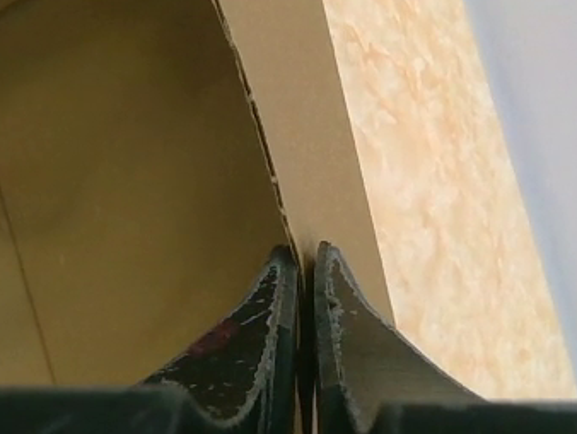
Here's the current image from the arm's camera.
- Range to point [58, 284]? Answer in a sentence.
- It's 27.5 cm away.
- From where this photo was taken, how far away is point [233, 132]? Answer in a sentence.
- The camera is 22.0 cm from point [233, 132].
- When you look at this photo, can you tell me which of the two, point [550, 393] or point [248, 263], is positioned farther away from the camera that took it? Tell me briefly.
- Point [550, 393], by depth.
